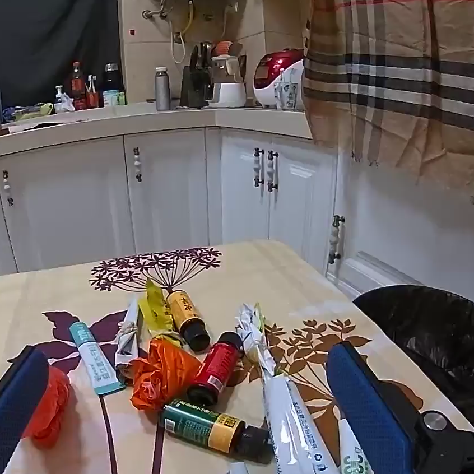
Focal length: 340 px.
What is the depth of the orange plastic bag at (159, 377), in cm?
24.1
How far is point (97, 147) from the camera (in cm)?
108.1
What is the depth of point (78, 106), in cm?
152.9
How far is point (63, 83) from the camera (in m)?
1.471
